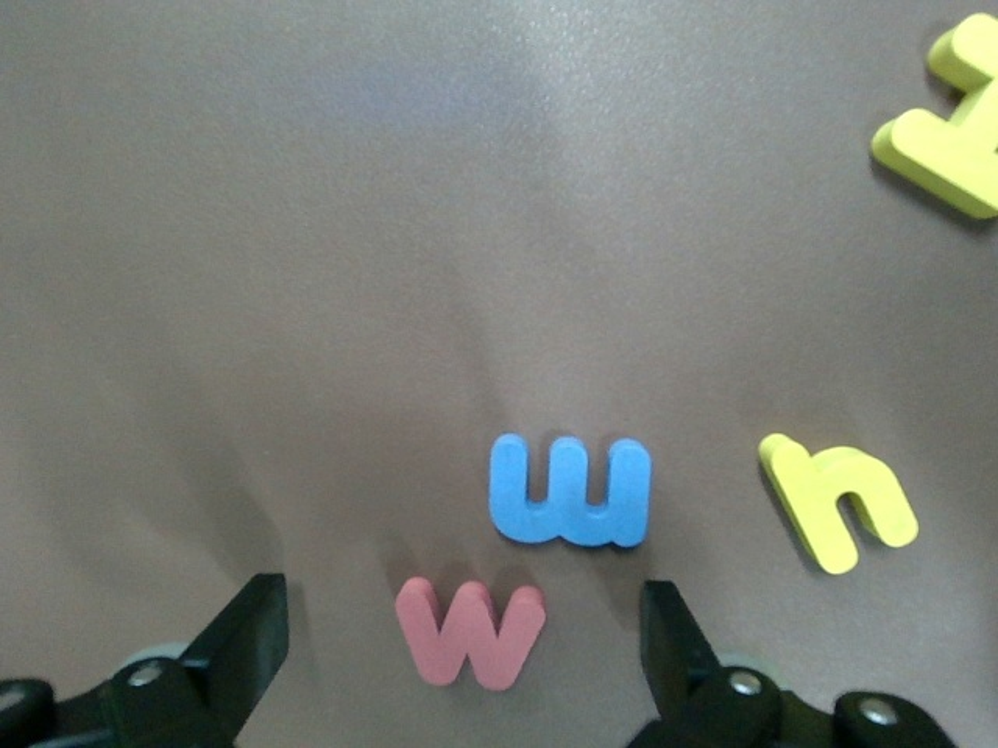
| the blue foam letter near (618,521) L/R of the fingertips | Right |
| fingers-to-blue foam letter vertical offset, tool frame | 0.033 m up |
